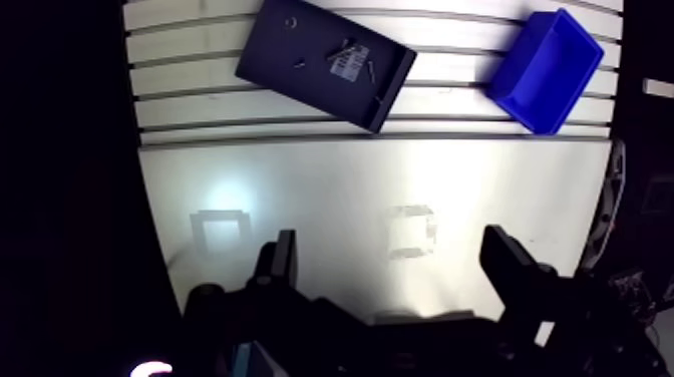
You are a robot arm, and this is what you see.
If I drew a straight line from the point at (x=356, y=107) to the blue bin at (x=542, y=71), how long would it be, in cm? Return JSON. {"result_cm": 30.0}
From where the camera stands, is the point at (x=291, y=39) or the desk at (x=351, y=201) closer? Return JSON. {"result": "point at (x=291, y=39)"}
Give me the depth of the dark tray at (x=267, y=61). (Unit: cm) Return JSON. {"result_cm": 49.5}
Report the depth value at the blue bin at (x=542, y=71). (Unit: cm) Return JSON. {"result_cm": 50.3}
